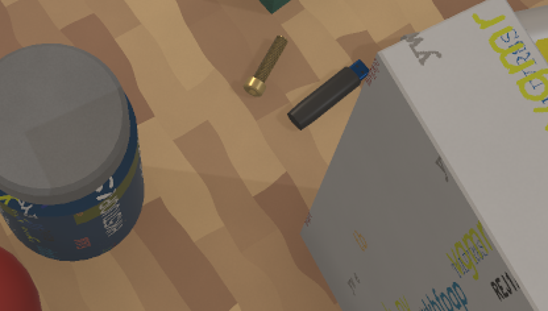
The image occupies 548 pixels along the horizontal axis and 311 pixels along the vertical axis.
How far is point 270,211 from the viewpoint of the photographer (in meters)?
0.452

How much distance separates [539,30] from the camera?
0.460 m

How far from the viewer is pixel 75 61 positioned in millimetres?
364

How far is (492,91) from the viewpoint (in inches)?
10.69

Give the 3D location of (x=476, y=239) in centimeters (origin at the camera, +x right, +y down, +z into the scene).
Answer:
(5.0, 2.1, 26.9)

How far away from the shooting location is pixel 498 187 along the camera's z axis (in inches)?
10.37

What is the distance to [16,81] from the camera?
0.360 metres

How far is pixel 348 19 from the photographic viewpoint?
484 millimetres

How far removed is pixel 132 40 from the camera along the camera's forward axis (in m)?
0.472

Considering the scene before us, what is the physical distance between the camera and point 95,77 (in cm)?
36.3
